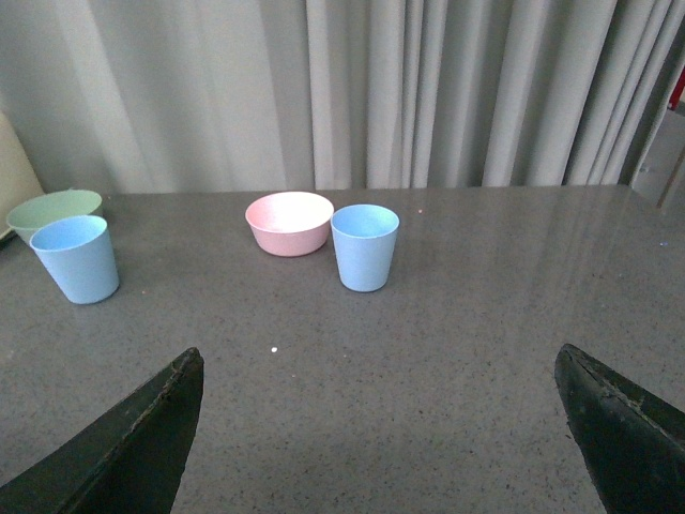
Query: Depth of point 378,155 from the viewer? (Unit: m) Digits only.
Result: 0.708
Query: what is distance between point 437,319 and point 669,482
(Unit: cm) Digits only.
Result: 39.1
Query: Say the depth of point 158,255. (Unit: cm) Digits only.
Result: 57.2
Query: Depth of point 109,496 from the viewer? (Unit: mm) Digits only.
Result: 65
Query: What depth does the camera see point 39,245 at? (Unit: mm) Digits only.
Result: 456
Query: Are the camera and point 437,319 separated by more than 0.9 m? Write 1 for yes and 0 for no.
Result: 0
